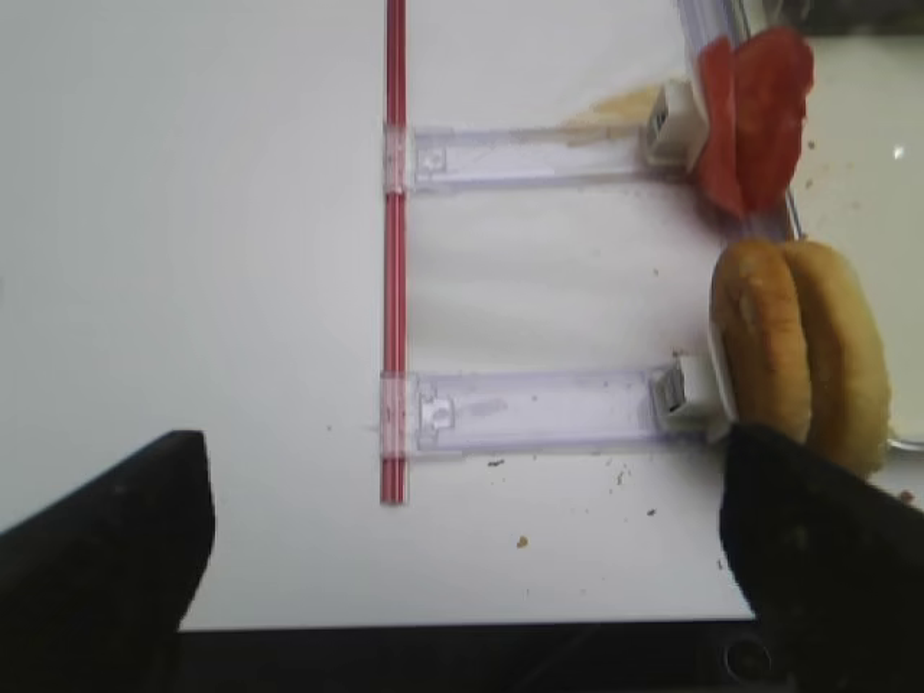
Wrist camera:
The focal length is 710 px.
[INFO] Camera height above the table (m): 0.309
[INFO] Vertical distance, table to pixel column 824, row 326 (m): 0.092
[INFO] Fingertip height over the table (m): 0.187
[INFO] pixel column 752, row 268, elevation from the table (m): 0.085
